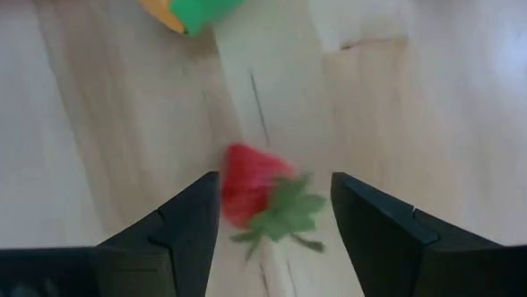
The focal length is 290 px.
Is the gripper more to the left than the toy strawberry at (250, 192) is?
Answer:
Nope.
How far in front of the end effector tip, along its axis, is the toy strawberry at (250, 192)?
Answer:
~1.8 centimetres.
